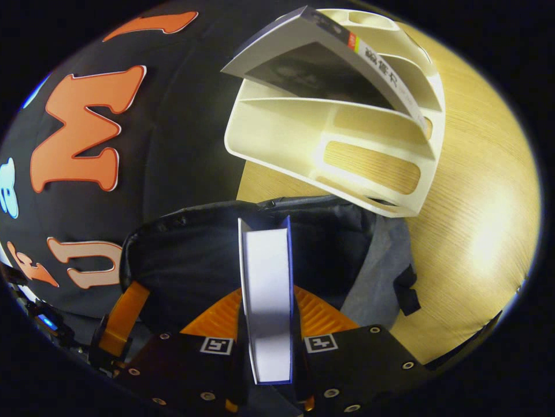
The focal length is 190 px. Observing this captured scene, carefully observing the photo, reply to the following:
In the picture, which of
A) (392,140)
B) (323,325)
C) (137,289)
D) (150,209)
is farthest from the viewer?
(150,209)

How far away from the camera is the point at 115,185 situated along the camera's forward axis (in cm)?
32.2

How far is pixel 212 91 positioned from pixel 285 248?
52.4cm

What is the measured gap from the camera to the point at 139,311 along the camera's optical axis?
11.8 cm

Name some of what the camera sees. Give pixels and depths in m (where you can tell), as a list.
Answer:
- blue-covered book (266, 301): 0.098 m
- cream bookshelf (295, 145): 0.314 m
- wooden table (474, 231)

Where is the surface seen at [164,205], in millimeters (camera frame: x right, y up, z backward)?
(-319, 12, -454)

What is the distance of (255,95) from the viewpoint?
0.756 ft

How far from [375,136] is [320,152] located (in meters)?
0.117

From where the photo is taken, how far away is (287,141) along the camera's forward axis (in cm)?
30.3

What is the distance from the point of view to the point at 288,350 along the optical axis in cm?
8.8

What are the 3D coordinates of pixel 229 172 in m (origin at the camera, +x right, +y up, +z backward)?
(-0.152, 0.130, -0.566)

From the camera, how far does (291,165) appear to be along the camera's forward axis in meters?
0.311

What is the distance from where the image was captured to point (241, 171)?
0.596 meters

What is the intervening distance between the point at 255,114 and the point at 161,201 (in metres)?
0.374

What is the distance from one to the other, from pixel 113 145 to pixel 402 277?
0.611 meters

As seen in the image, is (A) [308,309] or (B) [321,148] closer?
(A) [308,309]

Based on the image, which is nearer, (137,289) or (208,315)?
(208,315)

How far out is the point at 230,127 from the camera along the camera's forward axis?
235 mm
